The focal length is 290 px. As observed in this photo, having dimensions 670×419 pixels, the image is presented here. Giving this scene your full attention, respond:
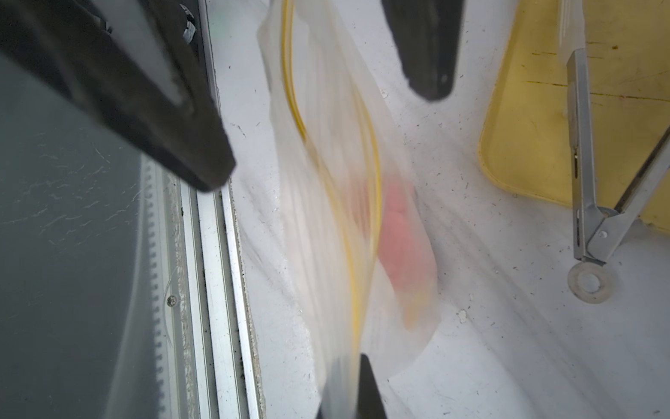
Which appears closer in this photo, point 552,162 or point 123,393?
point 552,162

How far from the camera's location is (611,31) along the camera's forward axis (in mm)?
231

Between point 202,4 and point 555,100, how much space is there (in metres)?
0.415

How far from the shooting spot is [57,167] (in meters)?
0.385

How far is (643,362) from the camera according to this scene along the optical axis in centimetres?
18.5

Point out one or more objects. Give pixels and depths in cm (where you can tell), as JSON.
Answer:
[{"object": "yellow tray", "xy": [530, 84], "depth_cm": 24.2}, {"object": "resealable bag", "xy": [328, 164]}]

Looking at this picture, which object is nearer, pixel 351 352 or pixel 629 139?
pixel 351 352

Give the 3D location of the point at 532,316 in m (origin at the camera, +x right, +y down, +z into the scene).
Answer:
(0.149, 0.075, 0.209)

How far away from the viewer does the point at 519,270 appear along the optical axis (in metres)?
0.217

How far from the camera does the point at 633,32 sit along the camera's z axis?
0.226 meters

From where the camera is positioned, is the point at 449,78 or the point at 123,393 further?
the point at 123,393

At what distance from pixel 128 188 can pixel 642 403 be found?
1.616ft

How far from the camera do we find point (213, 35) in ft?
1.184

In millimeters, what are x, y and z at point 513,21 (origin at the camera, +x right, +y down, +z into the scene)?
(164, -160, 254)

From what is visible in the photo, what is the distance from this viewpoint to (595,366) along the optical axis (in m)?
0.192

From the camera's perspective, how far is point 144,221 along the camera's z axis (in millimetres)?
330

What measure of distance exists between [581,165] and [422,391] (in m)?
0.191

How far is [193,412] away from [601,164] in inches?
15.54
